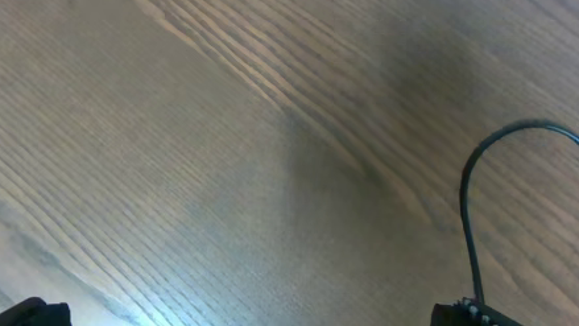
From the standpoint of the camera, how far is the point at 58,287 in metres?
0.292

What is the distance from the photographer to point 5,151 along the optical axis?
0.310 m

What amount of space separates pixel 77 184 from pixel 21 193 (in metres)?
0.042

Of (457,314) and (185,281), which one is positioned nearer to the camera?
(457,314)

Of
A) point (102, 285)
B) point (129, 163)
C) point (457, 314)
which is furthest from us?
point (129, 163)

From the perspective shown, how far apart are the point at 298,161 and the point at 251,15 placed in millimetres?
126

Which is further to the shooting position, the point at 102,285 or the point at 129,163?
the point at 129,163

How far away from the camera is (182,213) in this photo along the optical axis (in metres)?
0.309

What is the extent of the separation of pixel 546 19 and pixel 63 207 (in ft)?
1.328

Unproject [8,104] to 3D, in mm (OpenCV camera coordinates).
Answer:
(-220, -46, 318)

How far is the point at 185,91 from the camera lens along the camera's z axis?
1.080 ft

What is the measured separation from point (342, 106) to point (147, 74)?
0.506 feet

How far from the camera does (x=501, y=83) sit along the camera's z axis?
0.347 m

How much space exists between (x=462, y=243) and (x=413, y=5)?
0.625 feet

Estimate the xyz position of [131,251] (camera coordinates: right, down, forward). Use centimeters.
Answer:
(-11.5, 6.4, 30.1)

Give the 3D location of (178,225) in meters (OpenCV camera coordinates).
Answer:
(-0.081, 0.045, 0.307)

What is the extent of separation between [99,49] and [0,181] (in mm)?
127

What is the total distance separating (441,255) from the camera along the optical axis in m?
0.316

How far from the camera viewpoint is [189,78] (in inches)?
13.07

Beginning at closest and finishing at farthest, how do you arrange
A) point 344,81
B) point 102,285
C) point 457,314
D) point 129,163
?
point 457,314 < point 102,285 < point 129,163 < point 344,81

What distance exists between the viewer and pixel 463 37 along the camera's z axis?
13.93 inches

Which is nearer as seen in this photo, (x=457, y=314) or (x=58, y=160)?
(x=457, y=314)

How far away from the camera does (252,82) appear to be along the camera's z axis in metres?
0.334
